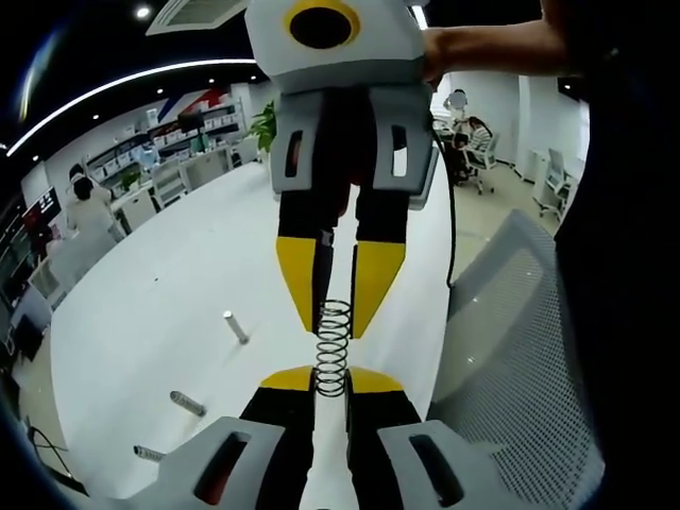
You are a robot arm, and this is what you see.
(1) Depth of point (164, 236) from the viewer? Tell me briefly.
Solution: I'd estimate 600 mm.
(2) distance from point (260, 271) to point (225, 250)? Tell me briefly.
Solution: About 142 mm apart.
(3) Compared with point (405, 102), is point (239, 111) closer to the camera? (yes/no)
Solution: No.
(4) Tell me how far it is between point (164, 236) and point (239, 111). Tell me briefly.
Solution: Roughly 6538 mm in a straight line.
